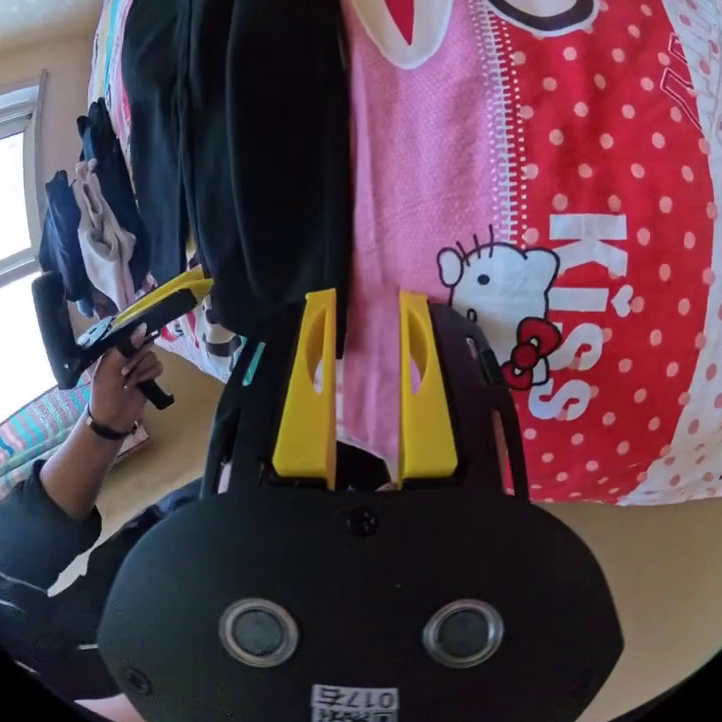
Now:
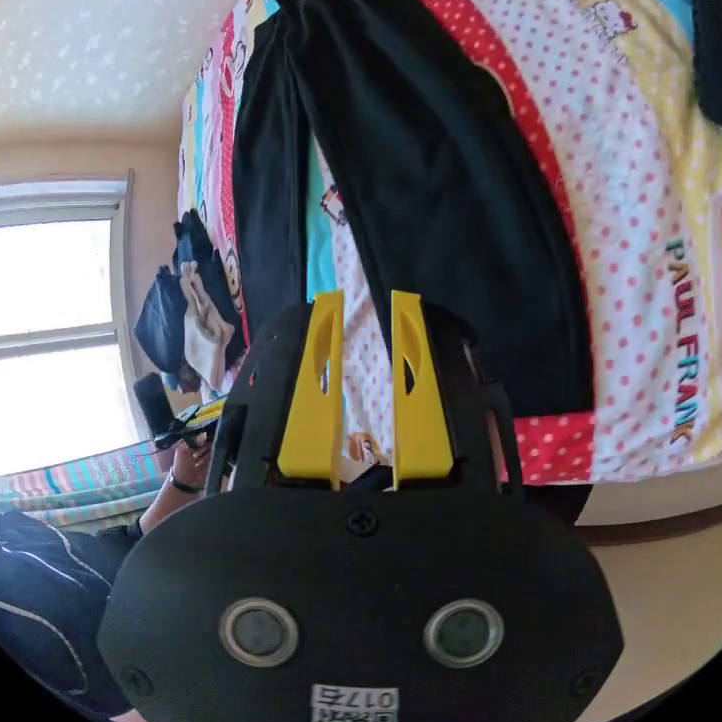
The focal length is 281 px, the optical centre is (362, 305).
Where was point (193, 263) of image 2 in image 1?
[91, 162]
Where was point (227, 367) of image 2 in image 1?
[136, 288]
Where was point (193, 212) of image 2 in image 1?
[100, 100]
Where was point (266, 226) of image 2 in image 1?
[159, 89]
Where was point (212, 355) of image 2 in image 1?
[113, 275]
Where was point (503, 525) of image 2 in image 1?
on the gripper
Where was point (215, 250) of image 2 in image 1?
[117, 140]
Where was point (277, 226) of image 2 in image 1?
[171, 86]
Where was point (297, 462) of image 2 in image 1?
on the gripper
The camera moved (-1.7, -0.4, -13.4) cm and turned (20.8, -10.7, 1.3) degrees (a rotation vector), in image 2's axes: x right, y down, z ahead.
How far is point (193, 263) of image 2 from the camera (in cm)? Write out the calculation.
In image 1: (91, 162)
Lens distortion: too large to triangulate
Estimated depth ≈ 65.1 cm
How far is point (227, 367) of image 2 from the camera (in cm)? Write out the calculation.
In image 1: (136, 288)
Lens distortion: too large to triangulate
Estimated depth ≈ 62.0 cm
